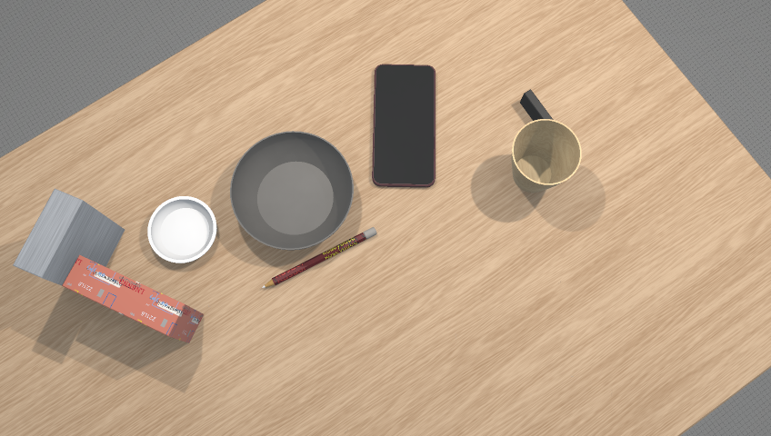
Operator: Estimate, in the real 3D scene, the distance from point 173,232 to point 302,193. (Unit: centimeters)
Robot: approx. 15 cm
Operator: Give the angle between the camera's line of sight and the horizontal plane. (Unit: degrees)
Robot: approx. 76 deg
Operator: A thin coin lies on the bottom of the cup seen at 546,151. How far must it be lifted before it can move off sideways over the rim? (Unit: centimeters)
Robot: approx. 8 cm
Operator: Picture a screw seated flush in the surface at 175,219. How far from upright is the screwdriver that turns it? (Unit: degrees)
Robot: approx. 0 deg
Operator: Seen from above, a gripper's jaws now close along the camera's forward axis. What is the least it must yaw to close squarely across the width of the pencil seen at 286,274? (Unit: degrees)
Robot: approx. 28 deg
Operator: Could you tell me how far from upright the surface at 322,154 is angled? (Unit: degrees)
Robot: approx. 39 deg
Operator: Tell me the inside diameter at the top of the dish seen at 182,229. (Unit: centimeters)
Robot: approx. 7 cm
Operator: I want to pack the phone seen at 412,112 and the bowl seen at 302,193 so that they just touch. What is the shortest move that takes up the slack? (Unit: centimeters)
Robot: approx. 3 cm
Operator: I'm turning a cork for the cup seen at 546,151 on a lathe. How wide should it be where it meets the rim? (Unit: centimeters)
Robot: approx. 7 cm
